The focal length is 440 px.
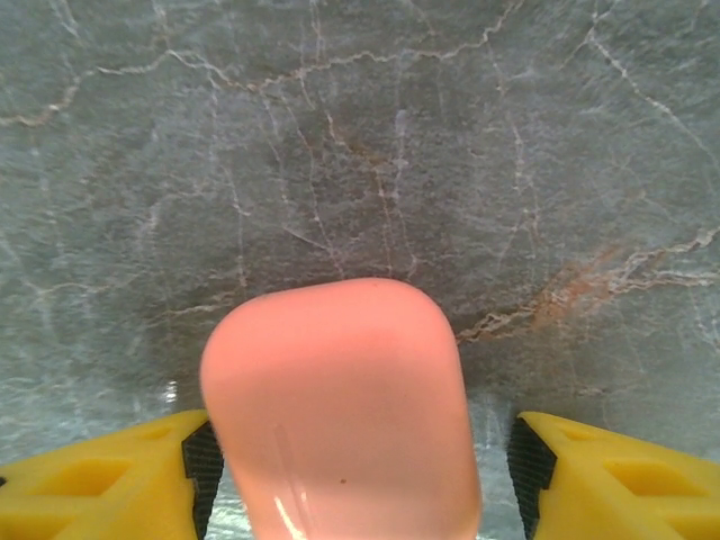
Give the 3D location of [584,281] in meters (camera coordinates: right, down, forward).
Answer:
(0.041, 0.003, 0.082)

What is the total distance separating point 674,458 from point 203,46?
0.335 feet

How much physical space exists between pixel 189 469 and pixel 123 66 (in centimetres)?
7.2

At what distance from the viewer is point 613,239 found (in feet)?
0.26

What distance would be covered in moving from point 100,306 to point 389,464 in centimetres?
6.5

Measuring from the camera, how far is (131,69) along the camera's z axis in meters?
0.07

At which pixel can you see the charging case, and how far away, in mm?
[344,405], 72 mm

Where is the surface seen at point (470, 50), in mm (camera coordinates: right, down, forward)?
(17, -35, 72)

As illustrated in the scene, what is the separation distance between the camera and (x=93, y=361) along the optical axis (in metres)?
0.09

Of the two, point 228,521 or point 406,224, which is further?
point 228,521

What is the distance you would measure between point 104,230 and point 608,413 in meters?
0.11

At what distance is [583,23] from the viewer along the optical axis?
0.228ft

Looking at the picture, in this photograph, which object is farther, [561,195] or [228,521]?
[228,521]

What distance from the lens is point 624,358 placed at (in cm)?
8.6

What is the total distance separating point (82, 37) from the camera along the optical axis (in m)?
0.07

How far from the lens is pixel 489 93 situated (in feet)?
0.24

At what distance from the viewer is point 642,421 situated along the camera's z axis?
0.296 ft
